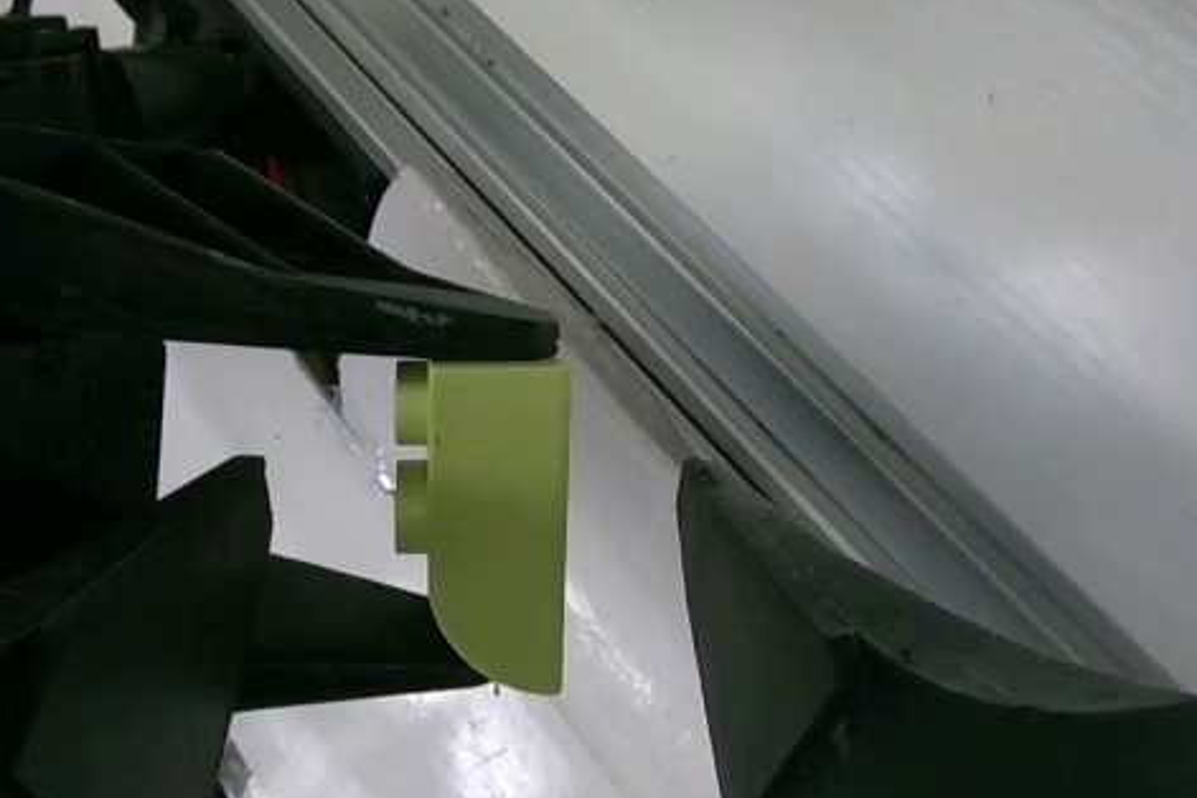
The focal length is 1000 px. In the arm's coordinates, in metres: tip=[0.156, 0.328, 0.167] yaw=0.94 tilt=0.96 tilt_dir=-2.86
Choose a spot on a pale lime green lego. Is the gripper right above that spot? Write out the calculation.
Pale lime green lego: pixel (484, 499)
Where the gripper would land: (471, 479)
Offset right in the image ≈ 0.011 m
Offset up in the image ≈ 0.003 m
Image right, in the arm's axes = (cos(yaw), sin(yaw)) = (cos(0.94), sin(0.94)) = (0.590, 0.808)
Image up, in the arm's axes = (-sin(yaw), cos(yaw)) = (-0.808, 0.590)
Move = offset right × image right + offset up × image up = 0.011 × (0.590, 0.808) + 0.003 × (-0.808, 0.590) = (0.004, 0.011) m
Target = tip + move = (0.156, 0.328) + (0.004, 0.011) = (0.160, 0.339) m
Distance to move = √(0.004² + 0.011²) = 0.012 m
Lined up (within 0.02 m)? 0.012 < 0.02, so yes
